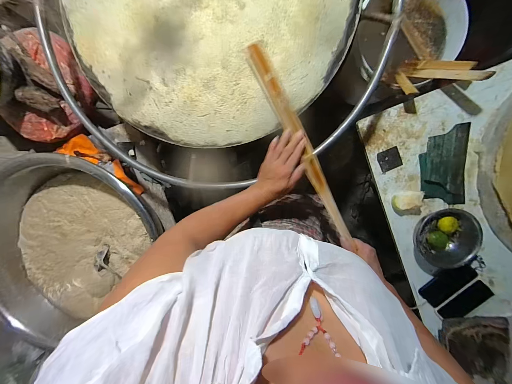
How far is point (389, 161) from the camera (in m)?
0.650
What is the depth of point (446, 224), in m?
0.615
